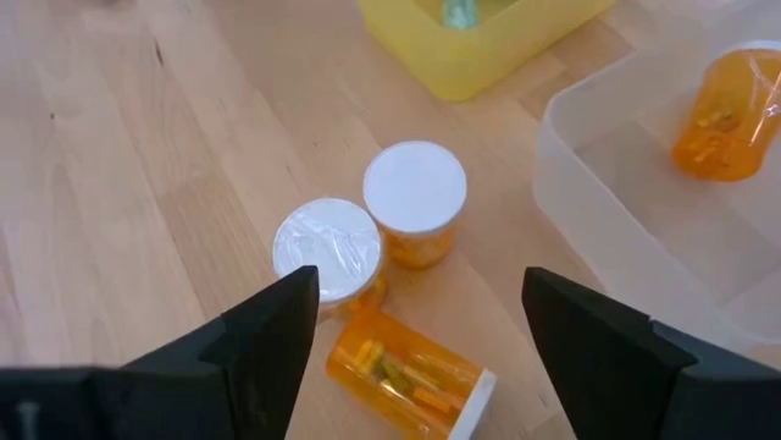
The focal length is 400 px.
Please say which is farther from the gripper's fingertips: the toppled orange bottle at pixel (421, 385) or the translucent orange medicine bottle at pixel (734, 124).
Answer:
translucent orange medicine bottle
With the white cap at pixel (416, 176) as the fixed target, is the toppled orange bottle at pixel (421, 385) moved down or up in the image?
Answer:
up
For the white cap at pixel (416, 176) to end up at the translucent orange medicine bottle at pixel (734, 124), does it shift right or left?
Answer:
right
